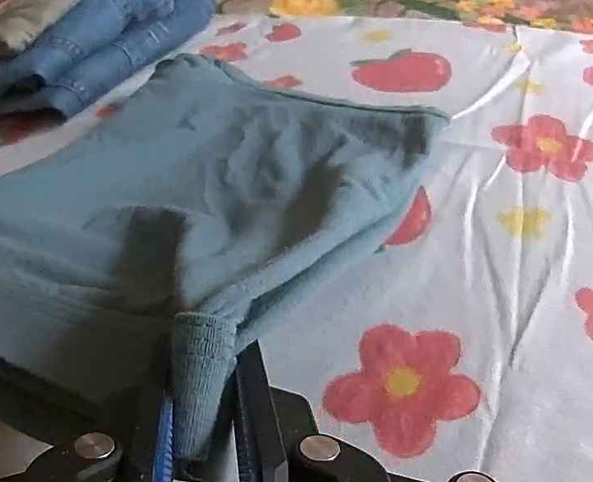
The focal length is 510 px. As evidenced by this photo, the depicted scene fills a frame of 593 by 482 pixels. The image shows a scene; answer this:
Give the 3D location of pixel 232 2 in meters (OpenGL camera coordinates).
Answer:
(-0.167, 0.699, -1.376)

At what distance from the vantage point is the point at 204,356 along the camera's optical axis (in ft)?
0.322

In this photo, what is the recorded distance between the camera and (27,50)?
0.356m

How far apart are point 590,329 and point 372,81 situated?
246mm

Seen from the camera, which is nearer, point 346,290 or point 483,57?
point 346,290

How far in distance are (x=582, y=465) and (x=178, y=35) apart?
0.494m

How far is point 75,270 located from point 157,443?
10.2 cm

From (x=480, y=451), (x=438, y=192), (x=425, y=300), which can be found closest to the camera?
(x=480, y=451)

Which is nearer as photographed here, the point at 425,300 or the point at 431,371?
the point at 431,371

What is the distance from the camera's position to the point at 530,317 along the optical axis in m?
0.194

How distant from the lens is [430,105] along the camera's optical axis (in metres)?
0.327

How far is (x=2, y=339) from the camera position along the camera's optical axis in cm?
13.7

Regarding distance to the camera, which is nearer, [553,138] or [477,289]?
[477,289]

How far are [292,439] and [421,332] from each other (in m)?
0.123

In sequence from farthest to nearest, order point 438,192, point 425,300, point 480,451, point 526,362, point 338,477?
point 438,192, point 425,300, point 526,362, point 480,451, point 338,477

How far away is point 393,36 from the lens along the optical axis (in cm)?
42.5

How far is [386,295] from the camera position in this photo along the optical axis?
0.707 feet

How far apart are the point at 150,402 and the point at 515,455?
13.0 cm

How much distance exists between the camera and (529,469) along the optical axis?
0.149 m

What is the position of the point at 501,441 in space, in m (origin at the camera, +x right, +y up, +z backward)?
(0.074, -0.069, -0.159)

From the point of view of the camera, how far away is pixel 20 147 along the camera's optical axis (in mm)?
380

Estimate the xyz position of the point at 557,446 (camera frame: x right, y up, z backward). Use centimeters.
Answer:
(9.5, -7.1, -15.2)

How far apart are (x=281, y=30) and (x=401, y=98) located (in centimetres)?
19.3
